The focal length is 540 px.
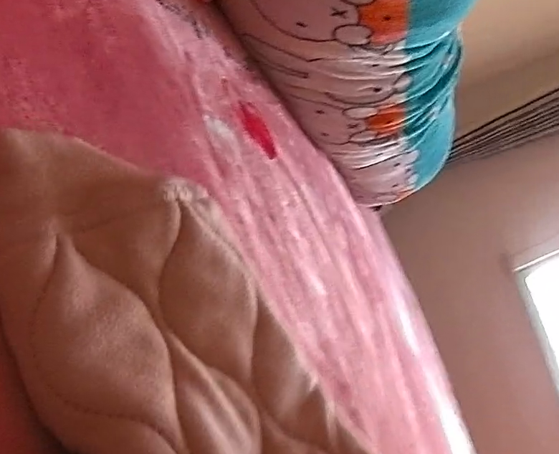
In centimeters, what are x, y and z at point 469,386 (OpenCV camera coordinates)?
(79.4, 62.9, 205.0)

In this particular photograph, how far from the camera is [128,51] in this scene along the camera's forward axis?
1.006 ft

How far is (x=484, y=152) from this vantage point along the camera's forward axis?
213.1 cm

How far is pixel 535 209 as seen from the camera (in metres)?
2.105

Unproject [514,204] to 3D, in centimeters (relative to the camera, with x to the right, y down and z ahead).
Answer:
(99.2, -13.4, 213.3)

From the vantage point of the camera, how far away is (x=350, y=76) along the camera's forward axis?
602 mm

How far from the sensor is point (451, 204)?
220.9 cm

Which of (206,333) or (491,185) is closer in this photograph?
(206,333)

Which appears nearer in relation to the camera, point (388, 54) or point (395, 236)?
point (388, 54)

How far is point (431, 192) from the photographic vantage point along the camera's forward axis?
2.240 m

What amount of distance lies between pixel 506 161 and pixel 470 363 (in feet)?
2.882

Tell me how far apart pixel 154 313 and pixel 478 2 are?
186.0 centimetres

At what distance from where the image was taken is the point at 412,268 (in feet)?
7.240

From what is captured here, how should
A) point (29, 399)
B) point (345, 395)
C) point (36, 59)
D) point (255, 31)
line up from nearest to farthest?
point (29, 399), point (36, 59), point (345, 395), point (255, 31)

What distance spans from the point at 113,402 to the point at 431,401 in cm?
72.3

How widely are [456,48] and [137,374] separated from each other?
0.769 metres

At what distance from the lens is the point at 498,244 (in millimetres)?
2126

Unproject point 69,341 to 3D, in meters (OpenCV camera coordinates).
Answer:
(-0.051, 0.026, 0.120)

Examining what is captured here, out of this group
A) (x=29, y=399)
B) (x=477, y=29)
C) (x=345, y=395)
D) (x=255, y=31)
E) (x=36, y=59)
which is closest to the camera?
(x=29, y=399)

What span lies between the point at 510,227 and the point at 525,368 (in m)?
0.588

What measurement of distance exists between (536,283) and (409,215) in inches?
24.66

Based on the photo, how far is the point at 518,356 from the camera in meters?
2.018

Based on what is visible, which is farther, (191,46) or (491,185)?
(491,185)
